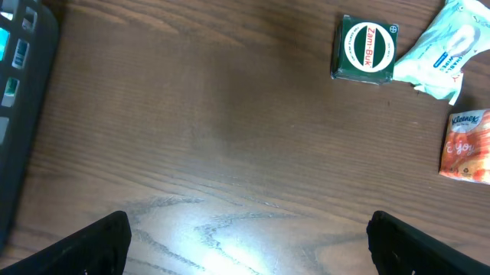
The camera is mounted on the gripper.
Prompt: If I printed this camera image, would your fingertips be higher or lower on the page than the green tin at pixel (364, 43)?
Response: In the camera image, the fingertips appear lower than the green tin at pixel (364, 43).

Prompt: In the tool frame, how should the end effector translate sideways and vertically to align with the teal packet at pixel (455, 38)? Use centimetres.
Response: Move 22.3 cm to the right and 5.2 cm up.

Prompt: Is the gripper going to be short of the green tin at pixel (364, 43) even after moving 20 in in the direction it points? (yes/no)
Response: no

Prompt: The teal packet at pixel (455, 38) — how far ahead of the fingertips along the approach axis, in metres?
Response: About 0.214 m along the axis.

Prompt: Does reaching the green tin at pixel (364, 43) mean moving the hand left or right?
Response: Hmm, right.

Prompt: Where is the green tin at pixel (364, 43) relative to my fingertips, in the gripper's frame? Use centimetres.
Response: In the end effector's own frame, reaching the green tin at pixel (364, 43) takes a move of 12.6 cm to the right, 4.7 cm up and 21.3 cm forward.

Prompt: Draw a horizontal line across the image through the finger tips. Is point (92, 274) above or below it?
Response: In the image, point (92, 274) is below the finger tips.

